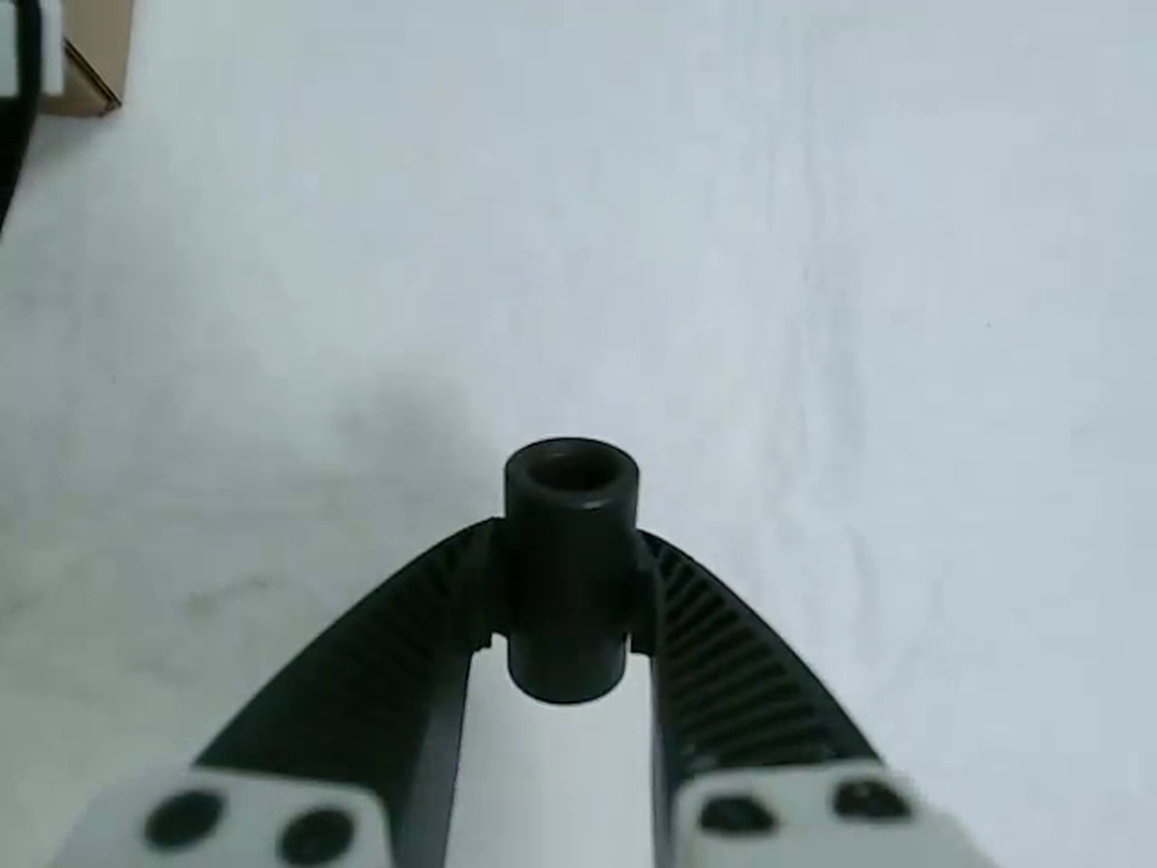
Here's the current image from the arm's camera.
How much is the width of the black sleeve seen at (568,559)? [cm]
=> About 2.2 cm
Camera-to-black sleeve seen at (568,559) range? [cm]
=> About 11.8 cm
